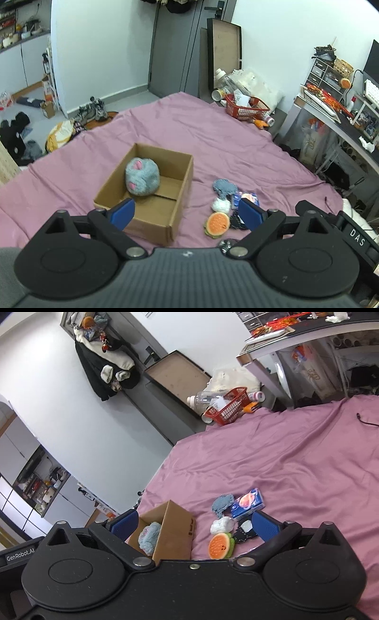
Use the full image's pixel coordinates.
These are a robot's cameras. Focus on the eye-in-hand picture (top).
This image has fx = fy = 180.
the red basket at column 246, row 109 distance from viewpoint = 717mm.
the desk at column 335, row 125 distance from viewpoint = 463mm.
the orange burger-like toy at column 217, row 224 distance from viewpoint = 356mm.
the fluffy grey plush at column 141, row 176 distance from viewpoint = 375mm.
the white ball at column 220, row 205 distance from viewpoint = 386mm.
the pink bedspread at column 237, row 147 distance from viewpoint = 598mm.
